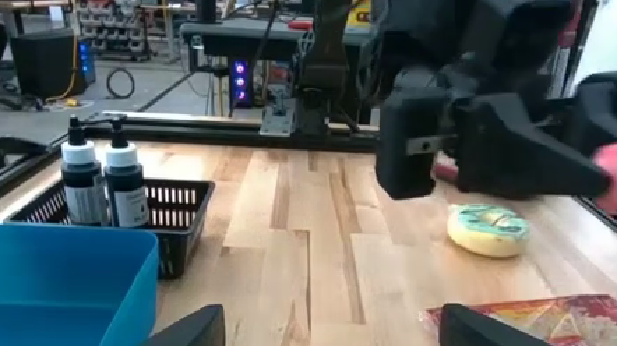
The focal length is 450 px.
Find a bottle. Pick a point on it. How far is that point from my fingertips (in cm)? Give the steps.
Where the fingertips would meet: pixel (336, 321), depth ≈ 11.0 cm
Bottle: pixel (81, 168), depth ≈ 40.0 cm
Forward = object depth - fingertip depth = 40.0 - 11.0 = 29.0 cm
Right of the fingertips ≈ -19.9 cm
Down from the fingertips ≈ -8.5 cm
Distance = √(forward² + right² + down²) = √(29.0² + (-19.9)² + (-8.5)²) = 36.2 cm
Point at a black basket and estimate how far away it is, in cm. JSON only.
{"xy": [176, 197], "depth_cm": 45.6}
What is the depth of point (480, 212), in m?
0.49
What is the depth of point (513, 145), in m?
0.24
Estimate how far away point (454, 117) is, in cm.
25.8
